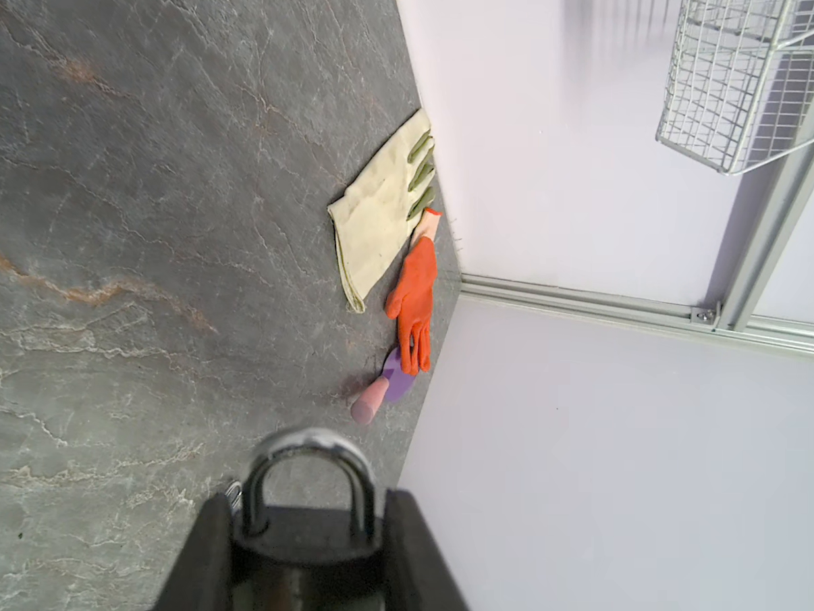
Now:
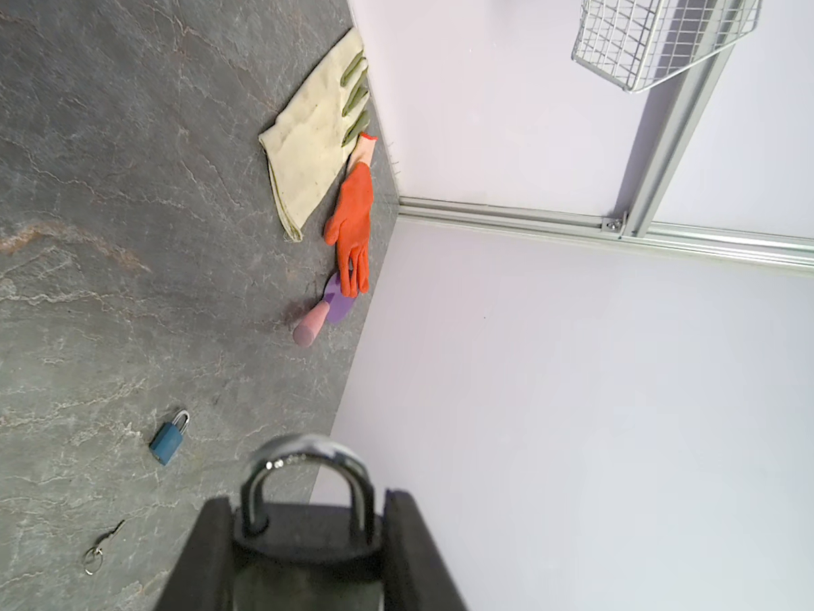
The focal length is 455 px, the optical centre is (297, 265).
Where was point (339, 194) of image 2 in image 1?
[402, 268]
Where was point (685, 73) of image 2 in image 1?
[785, 158]
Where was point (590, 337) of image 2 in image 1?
[685, 441]
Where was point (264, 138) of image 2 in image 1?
[332, 209]
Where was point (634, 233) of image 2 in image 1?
[731, 327]
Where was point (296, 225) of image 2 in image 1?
[359, 296]
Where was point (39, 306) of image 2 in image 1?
[113, 360]
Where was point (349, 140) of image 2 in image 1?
[414, 215]
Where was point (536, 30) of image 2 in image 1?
[612, 112]
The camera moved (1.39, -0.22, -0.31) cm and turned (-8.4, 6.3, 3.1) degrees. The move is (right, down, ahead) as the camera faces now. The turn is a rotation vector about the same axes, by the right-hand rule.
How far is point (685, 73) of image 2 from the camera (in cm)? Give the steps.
In image 1: (785, 158)
Lens distortion: small, but non-square pixels can throw off triangulation
Estimated depth ~ 50.8 cm
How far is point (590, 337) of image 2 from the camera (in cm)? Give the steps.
In image 1: (685, 441)
Lens distortion: small, but non-square pixels can throw off triangulation
Estimated depth ~ 73.5 cm
